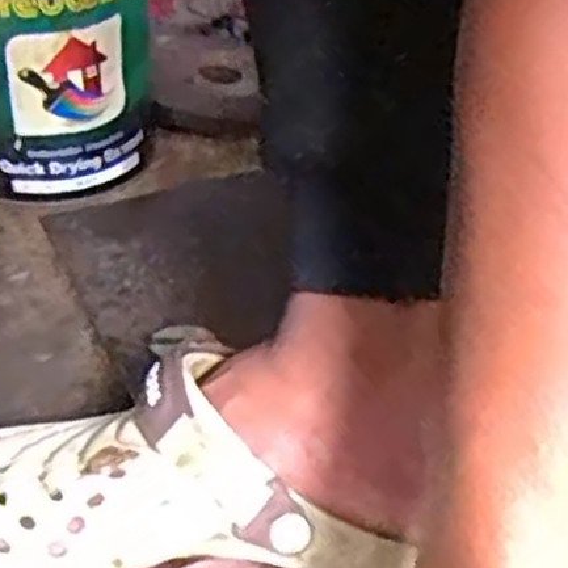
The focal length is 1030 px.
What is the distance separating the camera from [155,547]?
0.425 meters

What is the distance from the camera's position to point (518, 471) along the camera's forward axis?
30.4 centimetres

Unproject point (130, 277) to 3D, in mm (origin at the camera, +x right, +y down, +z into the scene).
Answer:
(-105, -4, 701)

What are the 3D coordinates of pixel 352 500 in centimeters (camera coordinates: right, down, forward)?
(2.6, 8.6, 44.4)

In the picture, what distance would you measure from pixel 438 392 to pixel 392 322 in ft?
0.113

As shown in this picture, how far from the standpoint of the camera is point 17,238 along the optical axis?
2.554 feet

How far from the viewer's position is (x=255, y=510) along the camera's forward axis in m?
0.427

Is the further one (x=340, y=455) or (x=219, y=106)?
(x=219, y=106)

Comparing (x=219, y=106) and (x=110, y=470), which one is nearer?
(x=110, y=470)

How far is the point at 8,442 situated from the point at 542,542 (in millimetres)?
260

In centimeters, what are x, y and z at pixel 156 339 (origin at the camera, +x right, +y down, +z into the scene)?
(-7.7, 3.3, 62.8)

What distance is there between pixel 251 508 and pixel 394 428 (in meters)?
0.066

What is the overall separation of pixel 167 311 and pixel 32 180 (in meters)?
0.204

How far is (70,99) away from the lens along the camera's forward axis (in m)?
0.760

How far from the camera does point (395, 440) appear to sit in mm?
440

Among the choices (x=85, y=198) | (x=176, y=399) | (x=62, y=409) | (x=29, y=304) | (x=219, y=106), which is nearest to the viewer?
(x=176, y=399)

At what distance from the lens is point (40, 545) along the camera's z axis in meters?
0.423

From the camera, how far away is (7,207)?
0.812 metres

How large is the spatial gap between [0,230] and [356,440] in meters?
0.442

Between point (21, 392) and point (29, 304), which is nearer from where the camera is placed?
point (21, 392)

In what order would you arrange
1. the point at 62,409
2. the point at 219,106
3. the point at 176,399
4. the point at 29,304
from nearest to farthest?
the point at 176,399 → the point at 62,409 → the point at 29,304 → the point at 219,106

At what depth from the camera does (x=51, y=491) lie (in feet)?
1.435

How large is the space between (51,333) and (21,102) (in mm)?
199
